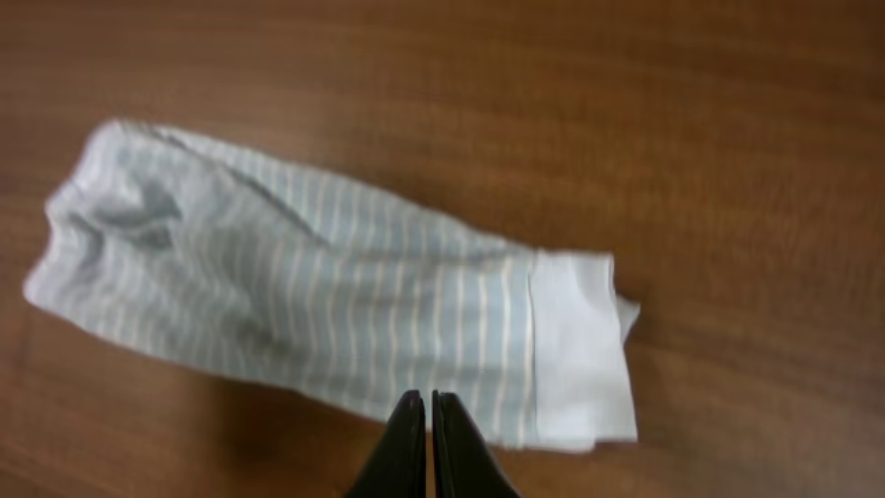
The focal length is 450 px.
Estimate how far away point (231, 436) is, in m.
0.213
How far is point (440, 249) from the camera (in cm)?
20.7
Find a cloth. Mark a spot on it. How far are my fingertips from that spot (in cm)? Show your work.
Where the fingertips would meet: at (437, 412), depth ≈ 9.5 cm
Cloth: at (235, 262), depth ≈ 22.8 cm
Forward = object depth − fingertip depth = 22.8 − 9.5 = 13.3 cm
Right of the fingertips ≈ -10.3 cm
Down from the fingertips ≈ -2.7 cm
Total distance = √(forward² + right² + down²) = √(13.3² + (-10.3)² + (-2.7)²) = 17.0 cm
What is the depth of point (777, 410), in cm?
16.9
